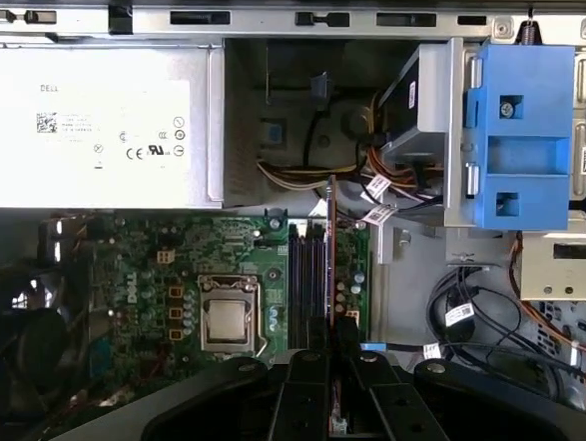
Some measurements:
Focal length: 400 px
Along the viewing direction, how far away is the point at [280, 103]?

Maybe 33.8 centimeters.

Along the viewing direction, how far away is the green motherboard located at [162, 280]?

Maybe 34.0 centimeters.

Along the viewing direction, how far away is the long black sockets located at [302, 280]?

Maybe 32.8 centimeters.

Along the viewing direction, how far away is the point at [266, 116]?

Maybe 33.8 centimeters.

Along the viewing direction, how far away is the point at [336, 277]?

Maybe 32.6 centimeters.

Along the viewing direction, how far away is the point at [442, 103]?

Maybe 18.2 centimeters.

